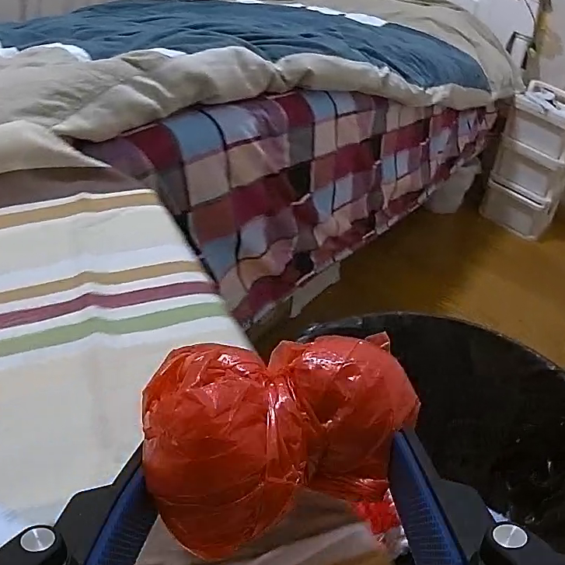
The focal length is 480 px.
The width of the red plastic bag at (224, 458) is 1.4 in.
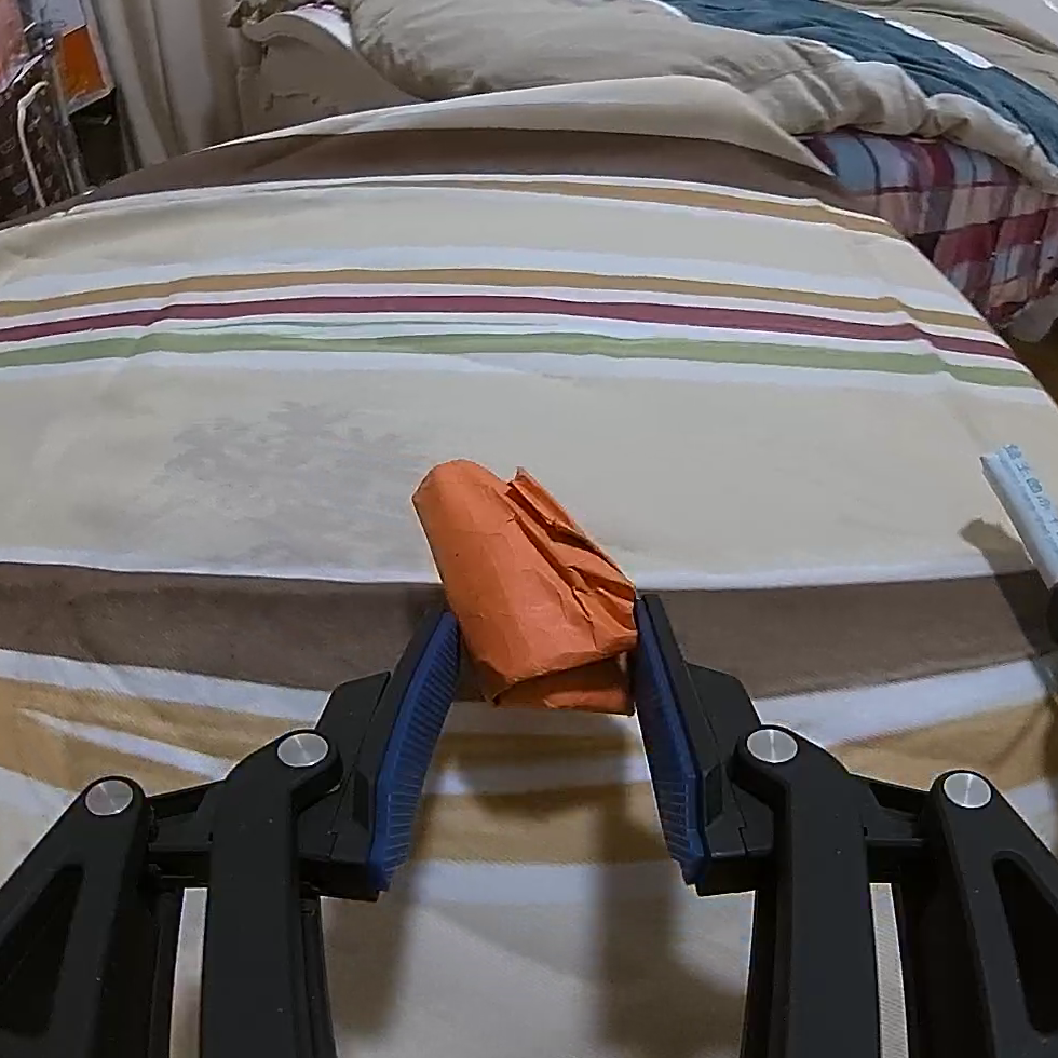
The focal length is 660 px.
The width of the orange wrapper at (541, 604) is 1.2 in.
